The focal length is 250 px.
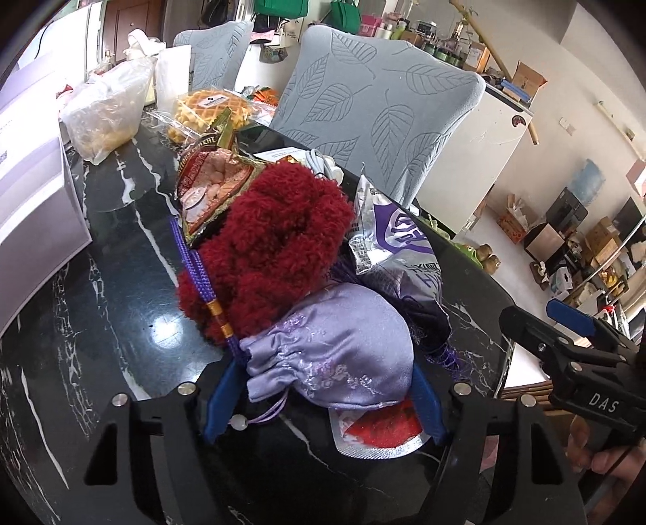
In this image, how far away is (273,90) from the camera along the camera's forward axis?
5.659 feet

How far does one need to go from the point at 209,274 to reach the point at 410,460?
139 mm

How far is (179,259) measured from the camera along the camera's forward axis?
0.485 feet

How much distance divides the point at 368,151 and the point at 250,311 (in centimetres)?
45.1

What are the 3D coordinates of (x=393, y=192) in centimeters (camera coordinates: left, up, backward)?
(-13.7, 15.6, -44.4)

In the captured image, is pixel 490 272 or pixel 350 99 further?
pixel 490 272

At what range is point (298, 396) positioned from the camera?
115 millimetres

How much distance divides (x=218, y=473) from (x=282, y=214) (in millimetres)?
123

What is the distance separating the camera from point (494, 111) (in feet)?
2.793

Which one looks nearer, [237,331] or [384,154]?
[237,331]

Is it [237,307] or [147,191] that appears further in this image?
[147,191]

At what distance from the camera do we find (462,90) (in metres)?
0.295

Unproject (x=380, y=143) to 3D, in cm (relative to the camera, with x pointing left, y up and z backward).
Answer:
(-11.5, 25.2, -42.7)

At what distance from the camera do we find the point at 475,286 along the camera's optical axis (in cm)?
19.4

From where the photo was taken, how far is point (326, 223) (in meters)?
0.101

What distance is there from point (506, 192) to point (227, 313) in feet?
8.577

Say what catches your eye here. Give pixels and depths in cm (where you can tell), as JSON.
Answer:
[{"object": "red foil pack", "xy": [210, 181], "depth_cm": 14.6}, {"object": "lilac embroidered satin drawstring pouch", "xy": [334, 355], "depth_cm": 8.5}, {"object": "white box", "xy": [32, 194]}, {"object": "purple beaded cord", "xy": [194, 259]}]

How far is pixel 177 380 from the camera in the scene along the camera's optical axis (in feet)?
0.342
